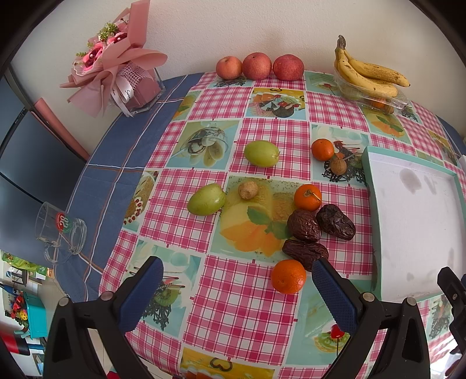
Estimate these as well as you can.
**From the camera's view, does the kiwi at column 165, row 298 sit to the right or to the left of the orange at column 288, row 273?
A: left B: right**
A

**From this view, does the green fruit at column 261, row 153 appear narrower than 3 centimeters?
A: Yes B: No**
B

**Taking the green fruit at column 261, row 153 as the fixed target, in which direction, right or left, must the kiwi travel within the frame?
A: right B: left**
A

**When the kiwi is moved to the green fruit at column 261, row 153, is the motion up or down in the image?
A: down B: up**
B

